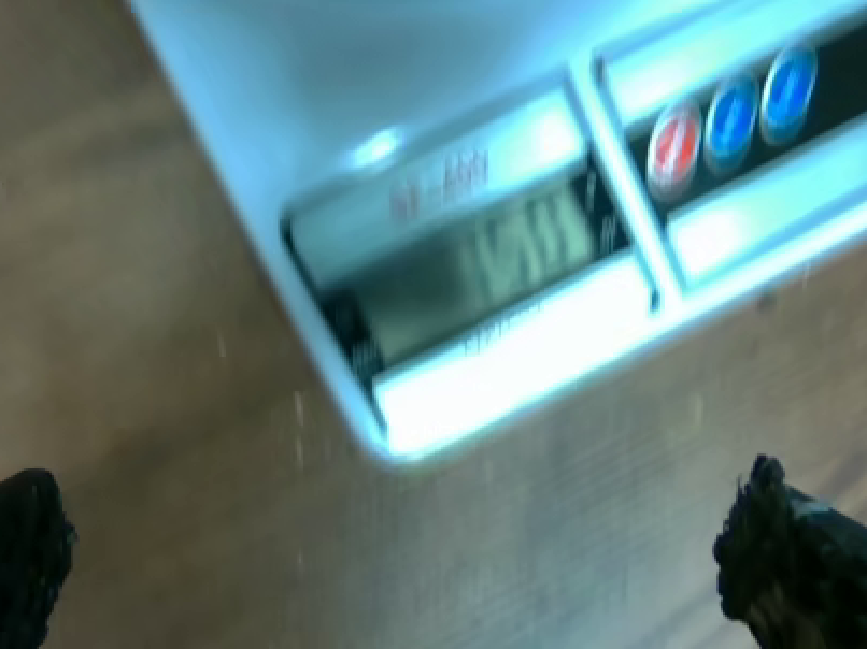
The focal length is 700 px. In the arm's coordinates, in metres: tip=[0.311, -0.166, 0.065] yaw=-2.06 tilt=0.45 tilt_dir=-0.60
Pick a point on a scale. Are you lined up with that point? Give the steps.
Scale: pixel (558, 134)
Going straight down, the gripper lands at: (390, 416)
Gap right in the picture ≈ 0.035 m
Gap up in the picture ≈ 0.062 m
Picture right, in the arm's axes = (cos(yaw), sin(yaw)) = (cos(-2.06), sin(-2.06)) = (-0.470, -0.883)
Picture up, in the arm's axes = (-sin(yaw), cos(yaw)) = (0.883, -0.470)
Move = gap right × picture right + gap up × picture up = 0.035 × (-0.470, -0.883) + 0.062 × (0.883, -0.470) = (0.038, -0.060) m
Goal = tip + move = (0.311, -0.166) + (0.038, -0.060) = (0.349, -0.226) m
Distance to move = √(0.038² + (-0.060)²) = 0.071 m
Lined up (within 0.02 m)? 0.071 ≥ 0.02, so no
